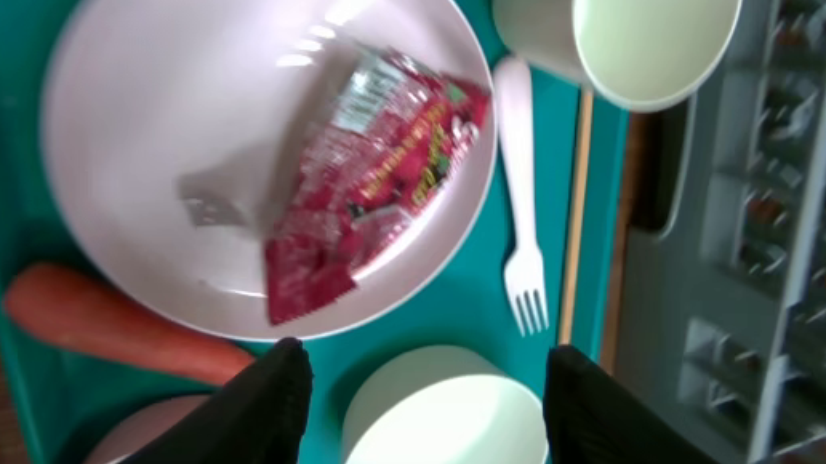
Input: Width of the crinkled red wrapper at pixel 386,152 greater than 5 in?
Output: No
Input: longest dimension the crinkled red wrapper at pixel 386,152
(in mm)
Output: It measures roughly 134 mm.
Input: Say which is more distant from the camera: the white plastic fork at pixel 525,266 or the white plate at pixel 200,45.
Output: The more distant is the white plastic fork.
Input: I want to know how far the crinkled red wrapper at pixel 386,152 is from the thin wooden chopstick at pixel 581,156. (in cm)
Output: Roughly 12.6 cm in a straight line.
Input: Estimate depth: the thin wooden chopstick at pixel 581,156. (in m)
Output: It's roughly 0.293 m from the lens.
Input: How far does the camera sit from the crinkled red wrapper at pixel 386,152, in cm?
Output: The camera is 22.1 cm from the crinkled red wrapper at pixel 386,152.
